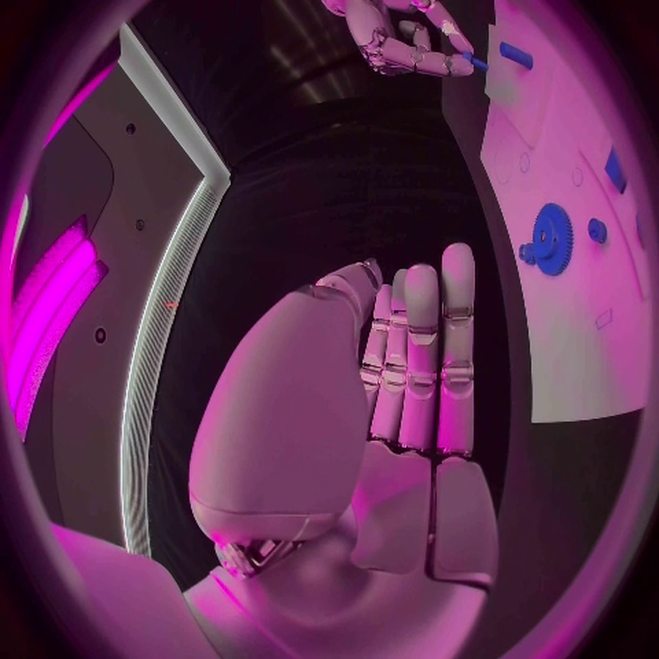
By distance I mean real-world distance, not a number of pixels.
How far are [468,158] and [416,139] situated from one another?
2.244 feet

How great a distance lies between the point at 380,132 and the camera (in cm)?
83.1

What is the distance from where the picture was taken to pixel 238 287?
0.91 meters

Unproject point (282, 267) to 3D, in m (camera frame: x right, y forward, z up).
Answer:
(-0.231, 0.831, 0.236)

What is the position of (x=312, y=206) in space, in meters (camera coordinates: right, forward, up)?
(-0.098, 0.858, 0.498)

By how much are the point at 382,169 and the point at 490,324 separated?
73.2cm

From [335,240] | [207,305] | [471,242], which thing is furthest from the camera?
[207,305]

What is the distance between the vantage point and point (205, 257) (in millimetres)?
1120

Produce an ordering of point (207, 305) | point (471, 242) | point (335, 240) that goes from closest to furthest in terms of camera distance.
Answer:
point (471, 242), point (335, 240), point (207, 305)

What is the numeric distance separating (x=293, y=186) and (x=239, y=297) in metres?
0.60

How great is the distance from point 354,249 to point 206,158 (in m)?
1.49

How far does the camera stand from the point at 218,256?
1054mm

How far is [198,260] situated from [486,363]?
1.71m

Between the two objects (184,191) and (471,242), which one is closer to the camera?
(471,242)

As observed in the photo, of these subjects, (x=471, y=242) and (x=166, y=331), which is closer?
(x=471, y=242)

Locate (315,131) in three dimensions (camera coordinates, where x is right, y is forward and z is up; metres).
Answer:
(-0.117, 1.014, 1.109)

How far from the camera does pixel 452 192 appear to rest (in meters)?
0.62

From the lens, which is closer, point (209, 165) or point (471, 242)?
point (471, 242)

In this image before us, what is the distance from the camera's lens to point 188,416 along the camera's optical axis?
0.83 meters

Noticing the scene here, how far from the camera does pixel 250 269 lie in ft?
2.97

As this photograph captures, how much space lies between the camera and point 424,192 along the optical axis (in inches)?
26.24

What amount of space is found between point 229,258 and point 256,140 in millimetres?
857

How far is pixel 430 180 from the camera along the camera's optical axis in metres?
0.67
